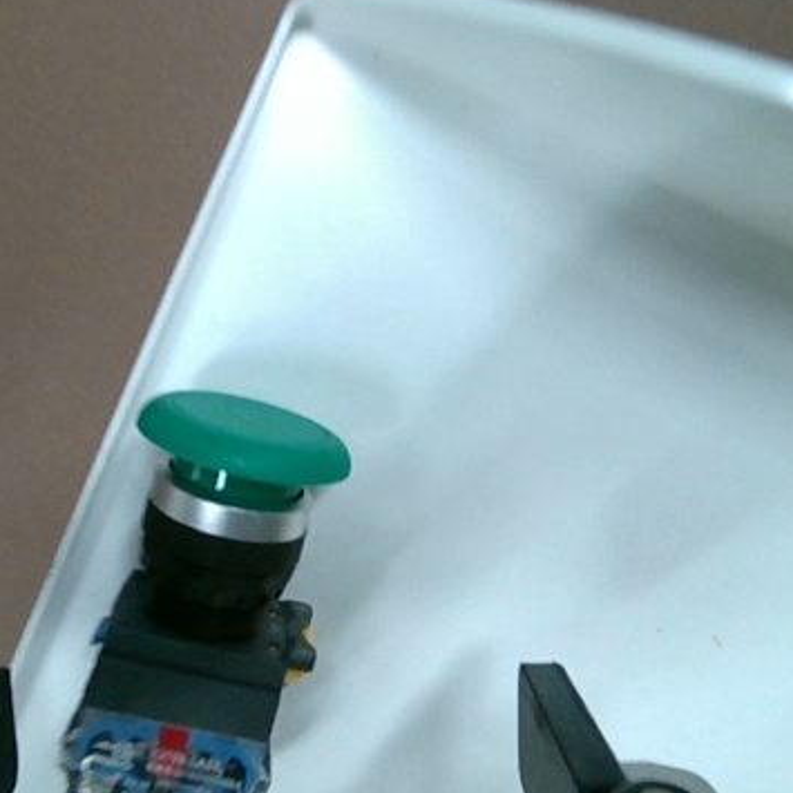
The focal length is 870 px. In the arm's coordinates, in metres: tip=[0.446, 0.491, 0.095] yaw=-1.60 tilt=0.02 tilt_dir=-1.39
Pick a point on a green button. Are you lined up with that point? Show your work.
Green button: at (217, 602)
Going straight down, the gripper lands at: (265, 682)
Error right in the picture ≈ -0.008 m
Error up in the picture ≈ 0.019 m
Picture right, in the arm's axes = (cos(yaw), sin(yaw)) = (cos(-1.60), sin(-1.60)) = (-0.029, -1.000)
Picture up, in the arm's axes = (-sin(yaw), cos(yaw)) = (1.000, -0.029)
Move = error right × picture right + error up × picture up = -0.008 × (-0.029, -1.000) + 0.019 × (1.000, -0.029) = (0.019, 0.007) m
Goal = tip + move = (0.446, 0.491) + (0.019, 0.007) = (0.465, 0.498) m
Length of the move = √(0.019² + 0.007²) = 0.02025 m
Lined up (within 0.02 m)? 0.02025 ≥ 0.02, so no
